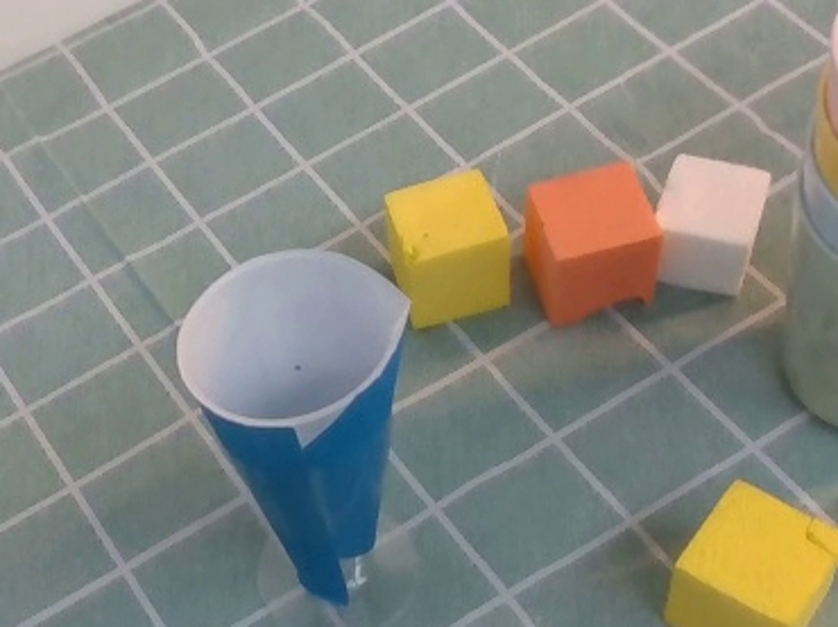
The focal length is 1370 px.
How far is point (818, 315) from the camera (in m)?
0.406
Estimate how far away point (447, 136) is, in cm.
53.6
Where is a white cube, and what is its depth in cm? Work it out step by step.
Position in the image: (710, 211)
Endpoints: (690, 289), (722, 162)
Size in the image = √((722 − 690)² + (289 − 162)²) = 131 px
Real size ≈ 4.3 cm
Depth = focal length × real size / size in the image = 1370 × 4.3 / 131 = 45.0 cm
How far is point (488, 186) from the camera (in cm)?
47.0
